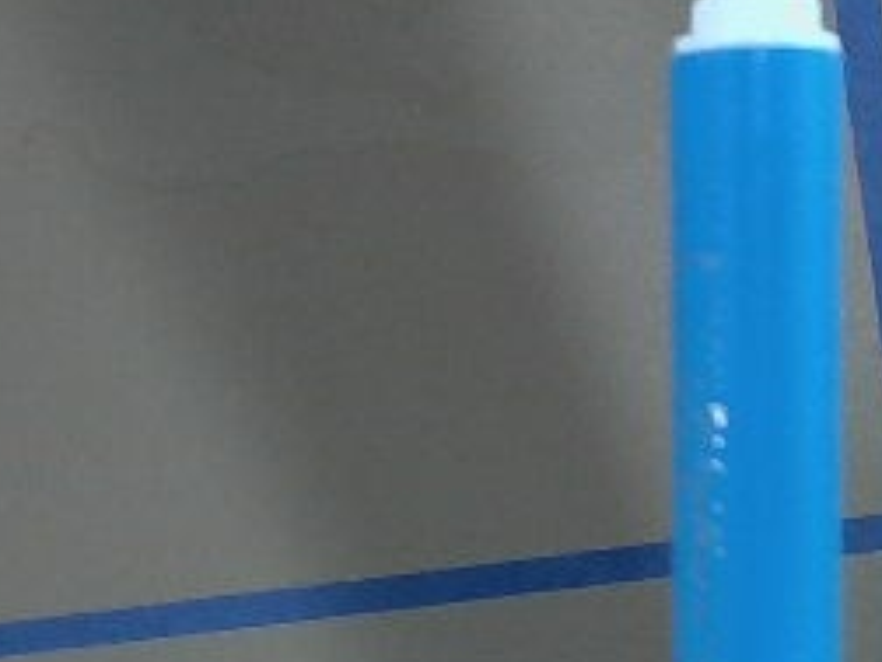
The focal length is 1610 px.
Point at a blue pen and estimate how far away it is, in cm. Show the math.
Pixel: (761, 57)
Edges: (677, 544), (838, 544)
Size in pixels = 838 - 677 = 161 px
True size ~ 1.3 cm
Distance = focal length * true size / size in pixels = 1610 * 1.3 / 161 = 13.0 cm
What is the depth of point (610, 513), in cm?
39.1
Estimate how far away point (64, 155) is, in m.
0.367
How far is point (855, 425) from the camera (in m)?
0.377
